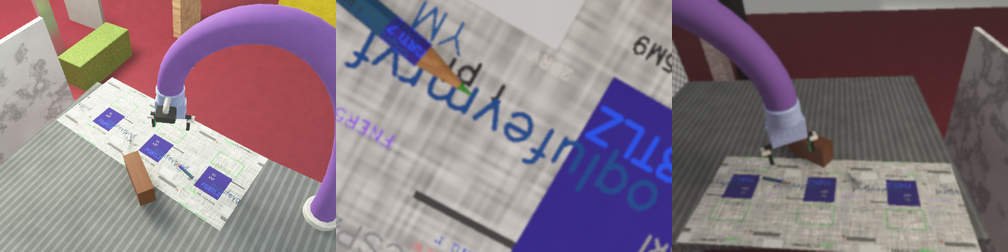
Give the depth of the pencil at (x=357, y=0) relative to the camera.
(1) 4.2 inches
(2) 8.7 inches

2

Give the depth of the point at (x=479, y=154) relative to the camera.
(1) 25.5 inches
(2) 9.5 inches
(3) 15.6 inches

2

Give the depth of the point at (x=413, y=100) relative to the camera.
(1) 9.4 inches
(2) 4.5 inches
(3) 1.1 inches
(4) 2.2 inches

1

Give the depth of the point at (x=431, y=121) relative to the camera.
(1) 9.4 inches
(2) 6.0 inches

1

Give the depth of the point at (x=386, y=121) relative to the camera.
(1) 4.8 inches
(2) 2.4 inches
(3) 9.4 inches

3

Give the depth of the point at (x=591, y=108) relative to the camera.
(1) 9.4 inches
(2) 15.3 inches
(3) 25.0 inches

1

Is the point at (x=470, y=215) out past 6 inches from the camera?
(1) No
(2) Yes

2

